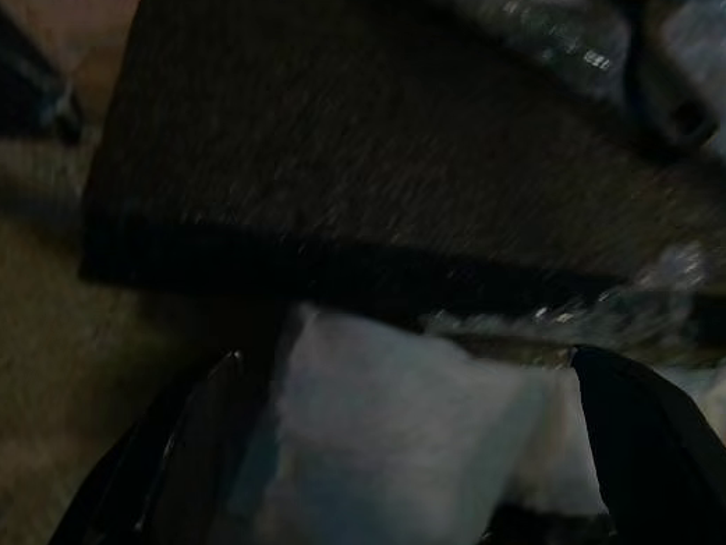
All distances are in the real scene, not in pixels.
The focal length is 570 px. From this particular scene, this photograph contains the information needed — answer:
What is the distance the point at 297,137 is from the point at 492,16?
0.069 meters

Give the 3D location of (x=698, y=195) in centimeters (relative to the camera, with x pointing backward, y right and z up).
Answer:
(-13.6, 8.1, 1.8)

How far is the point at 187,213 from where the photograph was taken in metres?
0.097

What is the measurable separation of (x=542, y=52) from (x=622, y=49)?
2.0cm

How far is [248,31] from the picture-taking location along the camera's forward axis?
0.410 ft

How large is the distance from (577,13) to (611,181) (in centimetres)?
4.7

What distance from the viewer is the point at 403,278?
0.110 m

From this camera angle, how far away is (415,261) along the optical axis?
0.108 metres

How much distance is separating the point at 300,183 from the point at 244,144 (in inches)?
0.52

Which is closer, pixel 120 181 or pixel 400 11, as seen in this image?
pixel 120 181

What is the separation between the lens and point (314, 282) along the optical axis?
0.107 metres

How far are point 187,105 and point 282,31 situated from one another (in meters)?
0.032

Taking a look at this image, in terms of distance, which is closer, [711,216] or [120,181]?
[120,181]

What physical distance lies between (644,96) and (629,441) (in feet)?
0.307

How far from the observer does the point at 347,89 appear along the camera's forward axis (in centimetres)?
12.3

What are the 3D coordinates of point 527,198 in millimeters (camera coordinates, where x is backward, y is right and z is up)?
(-122, 35, 16)

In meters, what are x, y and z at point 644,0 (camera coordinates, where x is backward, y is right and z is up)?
(-0.149, 0.074, 0.071)

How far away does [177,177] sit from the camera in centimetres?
10.0

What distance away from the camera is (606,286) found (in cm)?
11.9

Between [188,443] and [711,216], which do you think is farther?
[711,216]

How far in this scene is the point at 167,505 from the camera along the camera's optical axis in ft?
0.239
